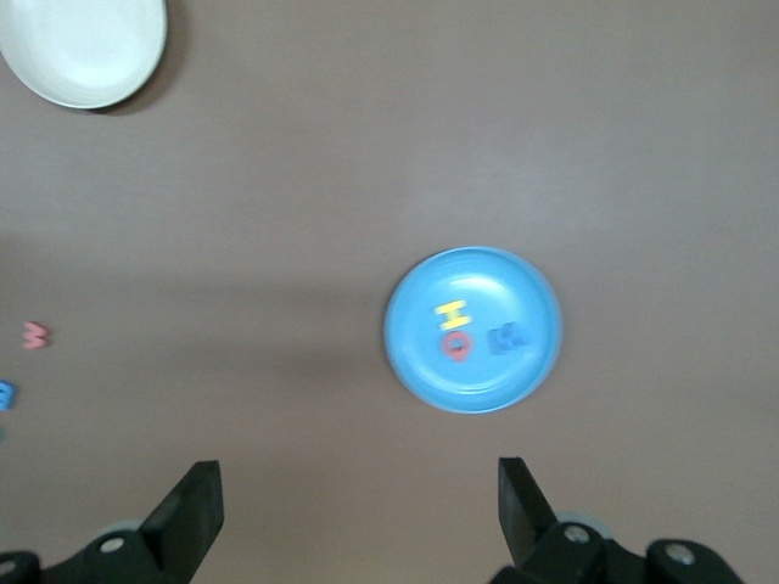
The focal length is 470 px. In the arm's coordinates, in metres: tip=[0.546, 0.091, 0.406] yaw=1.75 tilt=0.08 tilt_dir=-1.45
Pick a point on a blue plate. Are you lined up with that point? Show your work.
Blue plate: at (408, 353)
Where the gripper would land: (407, 306)
Error right in the image: about 0.000 m
Error up in the image: about -0.057 m
Image right, in the arm's axes = (cos(yaw), sin(yaw)) = (cos(1.75), sin(1.75)) = (-0.178, 0.984)
Image up, in the arm's axes = (-sin(yaw), cos(yaw)) = (-0.984, -0.178)
Move = error right * image right + error up * image up = 0.000 * (-0.178, 0.984) + (-0.057) * (-0.984, -0.178) = (0.056, 0.010) m
New position = tip + move = (0.546, 0.091) + (0.056, 0.010) = (0.602, 0.101) m
Length of the move = sqrt(0.056^2 + 0.010^2) = 0.057 m
Lined up (within 0.02 m)? 0.057 >= 0.02, so no
